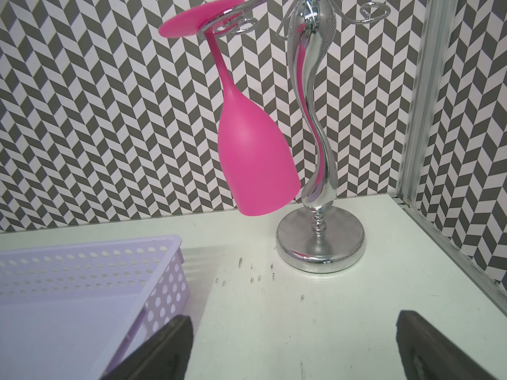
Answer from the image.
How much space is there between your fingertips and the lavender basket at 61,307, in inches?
around 14.4 inches

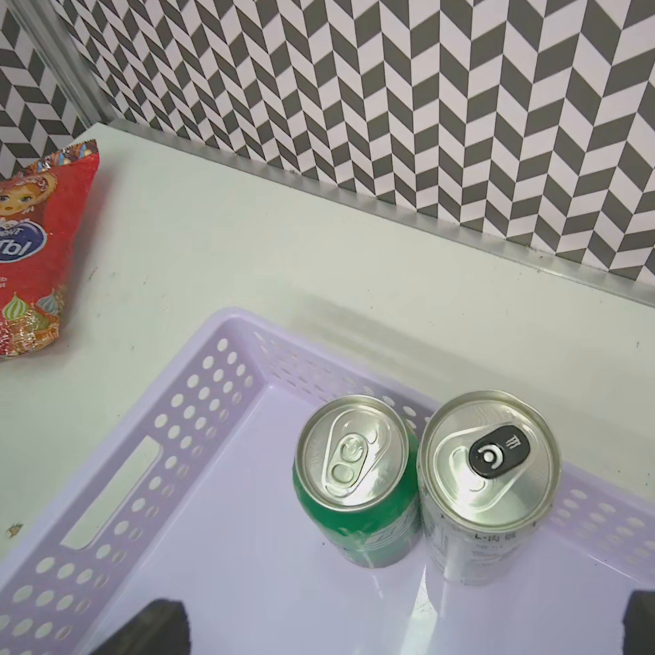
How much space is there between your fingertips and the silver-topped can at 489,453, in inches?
around 3.9 inches

